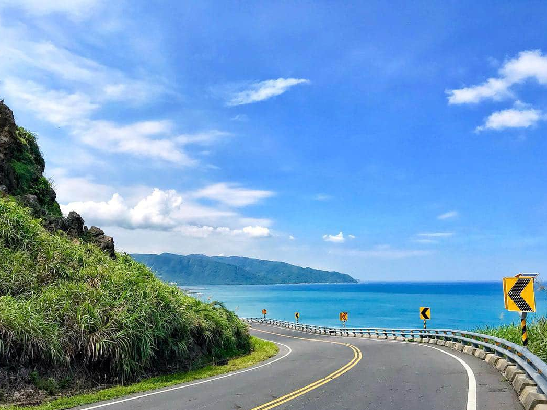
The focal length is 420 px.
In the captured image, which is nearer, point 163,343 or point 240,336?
point 163,343

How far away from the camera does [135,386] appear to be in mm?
11950

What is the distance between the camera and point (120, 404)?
380 inches

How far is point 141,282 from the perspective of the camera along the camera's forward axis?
16063 mm

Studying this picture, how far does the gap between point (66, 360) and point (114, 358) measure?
4.46 ft

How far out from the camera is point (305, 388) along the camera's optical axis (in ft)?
35.9

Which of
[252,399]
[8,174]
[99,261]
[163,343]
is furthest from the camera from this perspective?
[8,174]

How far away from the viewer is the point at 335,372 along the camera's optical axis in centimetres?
1400

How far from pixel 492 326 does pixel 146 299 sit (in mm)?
19360

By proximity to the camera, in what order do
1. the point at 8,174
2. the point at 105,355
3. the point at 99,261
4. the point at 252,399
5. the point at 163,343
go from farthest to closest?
1. the point at 8,174
2. the point at 99,261
3. the point at 163,343
4. the point at 105,355
5. the point at 252,399

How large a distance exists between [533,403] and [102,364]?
11135mm

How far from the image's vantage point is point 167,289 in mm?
19156

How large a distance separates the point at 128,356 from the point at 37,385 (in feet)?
9.02

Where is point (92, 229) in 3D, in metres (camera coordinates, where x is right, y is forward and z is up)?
(-9.47, 21.73, -1.26)

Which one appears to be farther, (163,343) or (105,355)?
(163,343)

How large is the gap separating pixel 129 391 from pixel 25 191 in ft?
55.0

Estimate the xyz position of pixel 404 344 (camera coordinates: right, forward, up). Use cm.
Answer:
(810, 2572, -868)

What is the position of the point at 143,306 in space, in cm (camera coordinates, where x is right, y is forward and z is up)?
(-444, 1419, -346)

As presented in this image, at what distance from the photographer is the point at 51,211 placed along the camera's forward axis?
24.1 metres

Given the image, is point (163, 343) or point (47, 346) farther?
point (163, 343)

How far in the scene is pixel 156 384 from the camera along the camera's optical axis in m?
12.3

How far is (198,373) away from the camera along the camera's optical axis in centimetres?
1494

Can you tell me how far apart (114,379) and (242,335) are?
11744 mm
